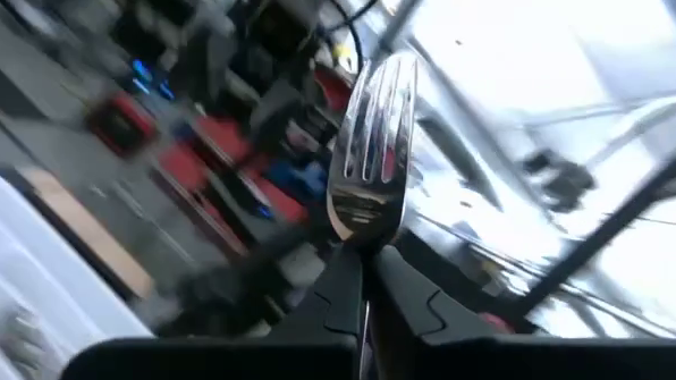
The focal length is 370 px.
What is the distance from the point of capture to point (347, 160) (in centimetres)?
9.8

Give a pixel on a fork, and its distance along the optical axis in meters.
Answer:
(369, 159), 0.097 meters

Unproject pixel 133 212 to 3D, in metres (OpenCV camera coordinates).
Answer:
(-1.440, 0.160, 2.557)

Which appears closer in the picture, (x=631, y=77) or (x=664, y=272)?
(x=631, y=77)

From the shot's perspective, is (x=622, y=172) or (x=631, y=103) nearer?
(x=631, y=103)

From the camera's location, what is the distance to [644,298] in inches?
125.09

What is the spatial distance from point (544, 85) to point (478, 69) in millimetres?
593

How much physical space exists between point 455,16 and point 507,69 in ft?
2.140

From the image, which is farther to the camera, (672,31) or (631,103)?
(631,103)

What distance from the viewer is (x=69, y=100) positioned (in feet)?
10.379

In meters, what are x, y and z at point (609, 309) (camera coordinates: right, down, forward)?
(2.503, 1.098, 3.352)

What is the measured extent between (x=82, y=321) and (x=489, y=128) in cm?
366.7

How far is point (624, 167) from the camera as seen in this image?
9.701ft

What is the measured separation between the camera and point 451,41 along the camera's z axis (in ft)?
11.072

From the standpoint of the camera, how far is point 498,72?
10.676 ft

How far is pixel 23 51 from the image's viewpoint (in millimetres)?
3152

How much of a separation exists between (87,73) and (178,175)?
217.5cm

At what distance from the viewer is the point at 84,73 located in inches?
142.18
